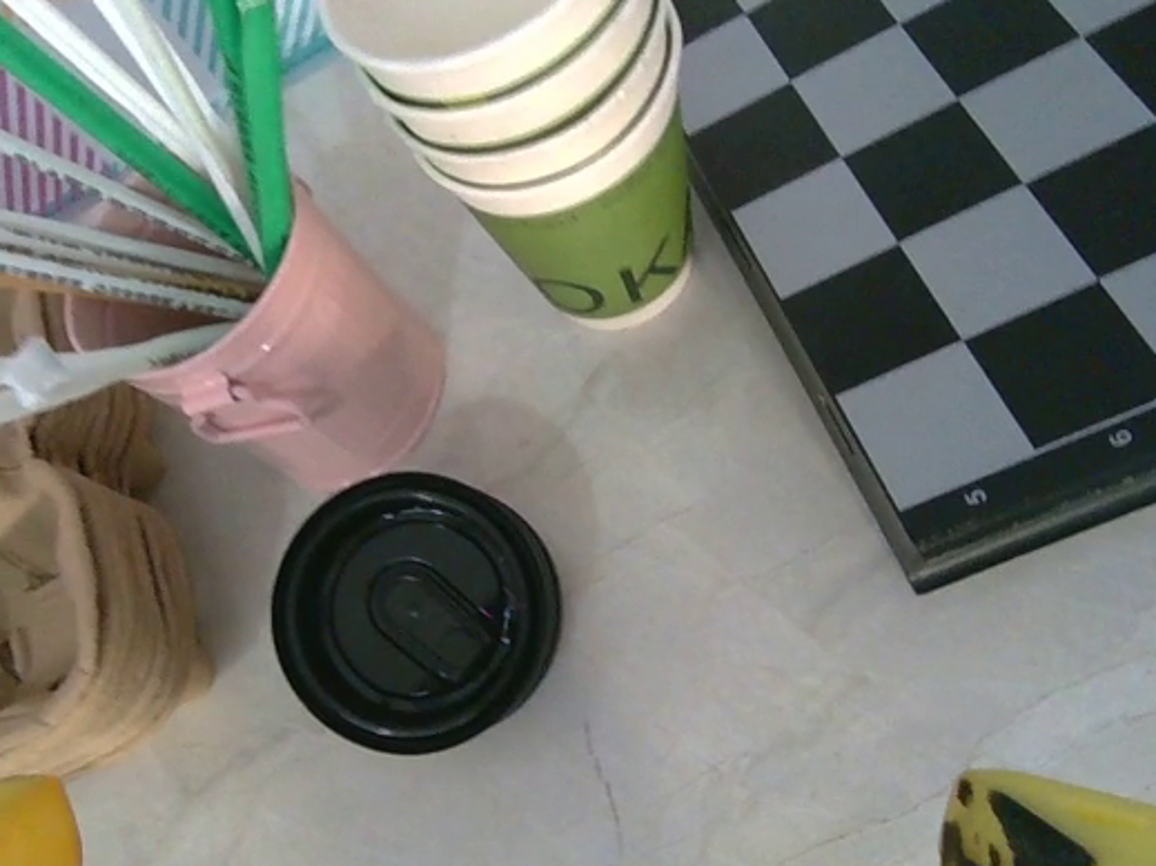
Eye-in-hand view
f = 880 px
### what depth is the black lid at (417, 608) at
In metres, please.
0.298m

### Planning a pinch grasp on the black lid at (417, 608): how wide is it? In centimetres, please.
9.3cm

